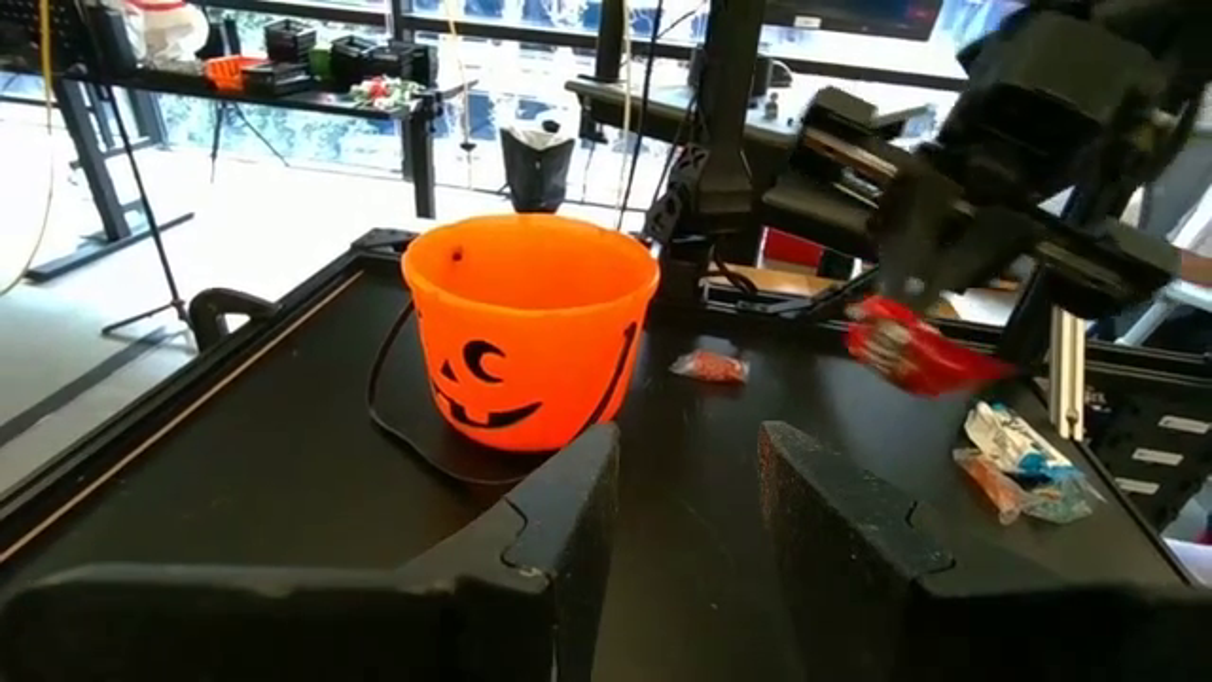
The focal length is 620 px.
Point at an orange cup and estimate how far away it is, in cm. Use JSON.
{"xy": [533, 285], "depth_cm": 52.0}
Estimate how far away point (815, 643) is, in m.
0.08
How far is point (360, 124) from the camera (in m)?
3.43
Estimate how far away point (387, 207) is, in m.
3.19
